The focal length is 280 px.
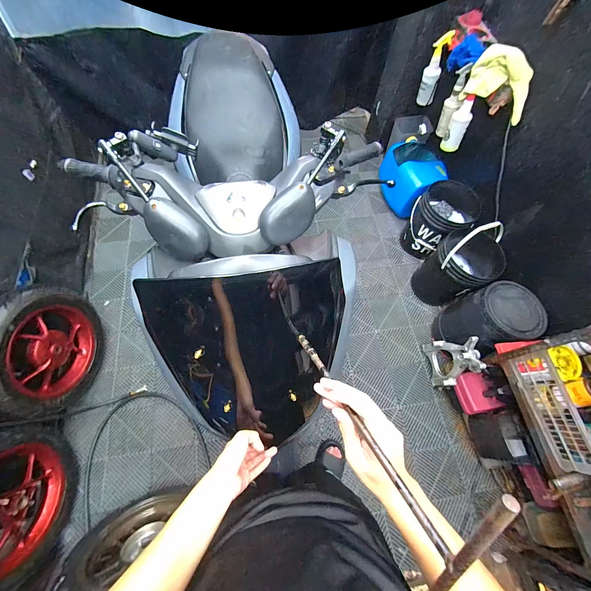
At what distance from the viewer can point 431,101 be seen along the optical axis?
152.2 centimetres

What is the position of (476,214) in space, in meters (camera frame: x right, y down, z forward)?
(0.948, -0.424, 1.446)

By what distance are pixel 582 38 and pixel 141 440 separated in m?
2.319

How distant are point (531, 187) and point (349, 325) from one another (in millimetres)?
1003

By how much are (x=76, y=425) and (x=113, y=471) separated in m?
0.264

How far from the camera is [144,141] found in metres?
0.526

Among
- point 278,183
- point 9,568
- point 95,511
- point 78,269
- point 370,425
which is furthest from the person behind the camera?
point 78,269

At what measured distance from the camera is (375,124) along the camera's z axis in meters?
1.906

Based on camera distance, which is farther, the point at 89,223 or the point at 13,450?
the point at 89,223

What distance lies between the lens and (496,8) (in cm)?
120.8

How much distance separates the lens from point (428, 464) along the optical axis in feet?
4.155

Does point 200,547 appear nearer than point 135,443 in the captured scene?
Yes

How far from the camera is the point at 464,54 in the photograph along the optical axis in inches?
48.29

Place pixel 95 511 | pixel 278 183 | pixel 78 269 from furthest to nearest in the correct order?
pixel 78 269, pixel 95 511, pixel 278 183

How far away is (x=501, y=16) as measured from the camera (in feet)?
3.902

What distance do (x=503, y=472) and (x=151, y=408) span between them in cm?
161.9

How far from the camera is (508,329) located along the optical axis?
1103mm

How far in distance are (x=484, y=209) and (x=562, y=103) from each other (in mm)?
462

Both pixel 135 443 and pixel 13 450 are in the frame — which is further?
pixel 135 443

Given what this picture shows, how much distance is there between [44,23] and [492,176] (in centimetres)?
221.0

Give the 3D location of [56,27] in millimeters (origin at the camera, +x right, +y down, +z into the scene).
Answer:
(-1136, -1274, 1307)

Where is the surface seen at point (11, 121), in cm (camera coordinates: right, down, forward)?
(-117.7, -71.9, 114.0)

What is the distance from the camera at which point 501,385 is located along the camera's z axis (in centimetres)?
108.7
